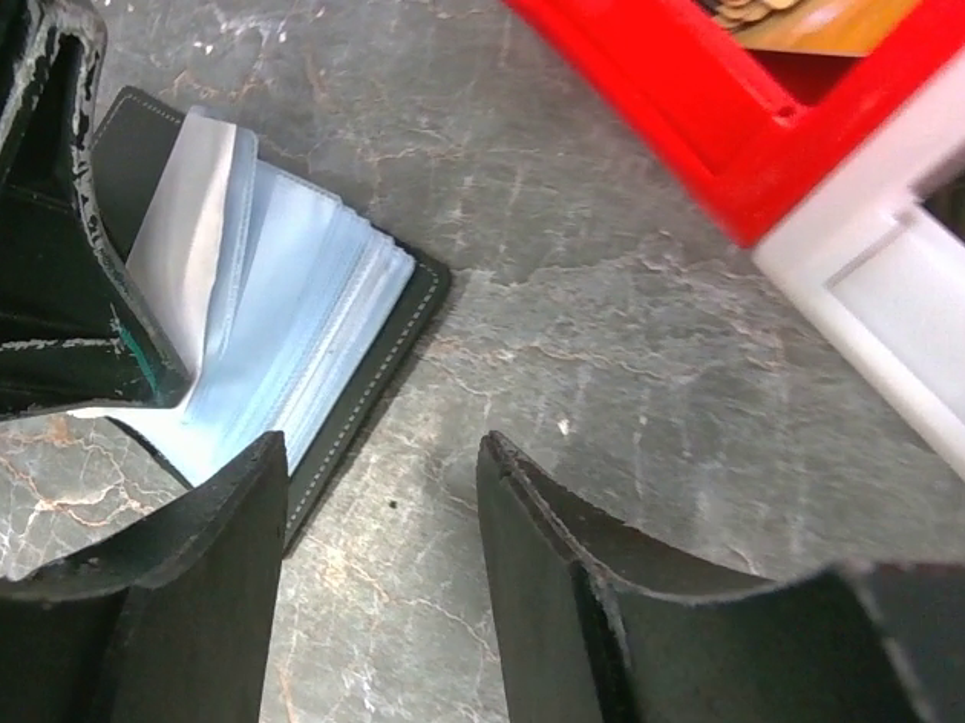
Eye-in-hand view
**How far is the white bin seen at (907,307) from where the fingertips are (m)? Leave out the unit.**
0.106

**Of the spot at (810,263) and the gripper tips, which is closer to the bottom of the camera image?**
the gripper tips

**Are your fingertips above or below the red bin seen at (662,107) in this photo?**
below

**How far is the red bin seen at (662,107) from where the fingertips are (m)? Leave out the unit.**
0.099

